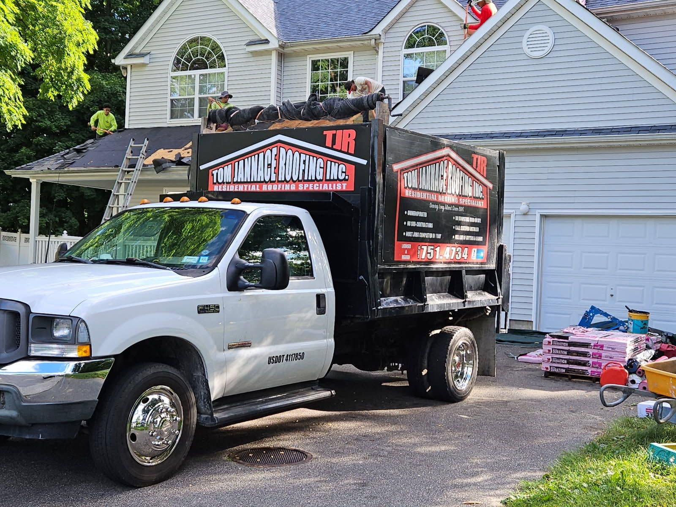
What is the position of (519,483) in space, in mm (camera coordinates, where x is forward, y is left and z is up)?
(5395, -1332, -1688)

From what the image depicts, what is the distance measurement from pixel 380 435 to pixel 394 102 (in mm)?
12817

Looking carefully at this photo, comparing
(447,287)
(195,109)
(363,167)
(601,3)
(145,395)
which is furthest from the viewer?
(195,109)

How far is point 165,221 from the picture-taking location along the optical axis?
6309mm

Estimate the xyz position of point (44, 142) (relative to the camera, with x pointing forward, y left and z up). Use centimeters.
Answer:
(2684, 1068, 404)

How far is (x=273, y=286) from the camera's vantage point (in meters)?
5.65

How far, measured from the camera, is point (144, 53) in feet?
68.6

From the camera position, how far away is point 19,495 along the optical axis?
15.8 ft

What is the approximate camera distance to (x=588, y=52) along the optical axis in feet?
45.1

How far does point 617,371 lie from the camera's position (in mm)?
7797

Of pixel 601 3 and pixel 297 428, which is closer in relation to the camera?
pixel 297 428

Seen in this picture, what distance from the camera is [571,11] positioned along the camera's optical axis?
45.3 ft

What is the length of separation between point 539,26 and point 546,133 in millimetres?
2102

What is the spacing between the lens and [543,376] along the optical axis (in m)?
10.3

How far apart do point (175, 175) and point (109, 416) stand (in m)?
13.4

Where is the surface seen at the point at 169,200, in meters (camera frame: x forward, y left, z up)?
(7.11, 1.63, 0.51)

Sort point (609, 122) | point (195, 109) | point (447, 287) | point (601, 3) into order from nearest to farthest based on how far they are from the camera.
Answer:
point (447, 287), point (609, 122), point (601, 3), point (195, 109)

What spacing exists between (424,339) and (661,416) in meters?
2.90

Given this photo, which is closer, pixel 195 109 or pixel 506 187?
pixel 506 187

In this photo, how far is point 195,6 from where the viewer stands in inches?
806

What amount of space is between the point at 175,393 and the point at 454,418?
3.38 metres

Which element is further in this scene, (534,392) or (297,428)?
(534,392)

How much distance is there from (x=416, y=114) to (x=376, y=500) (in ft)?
37.3
